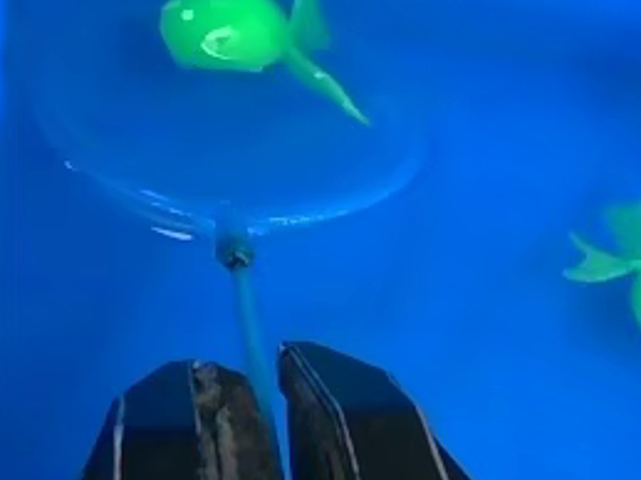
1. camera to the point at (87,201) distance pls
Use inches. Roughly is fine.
6 inches
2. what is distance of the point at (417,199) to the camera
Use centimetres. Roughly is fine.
18 centimetres
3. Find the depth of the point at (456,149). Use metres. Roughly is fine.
0.19 metres
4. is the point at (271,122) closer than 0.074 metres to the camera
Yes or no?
no
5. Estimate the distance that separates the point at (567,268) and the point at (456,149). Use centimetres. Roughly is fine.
3 centimetres
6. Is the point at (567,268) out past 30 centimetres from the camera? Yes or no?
no
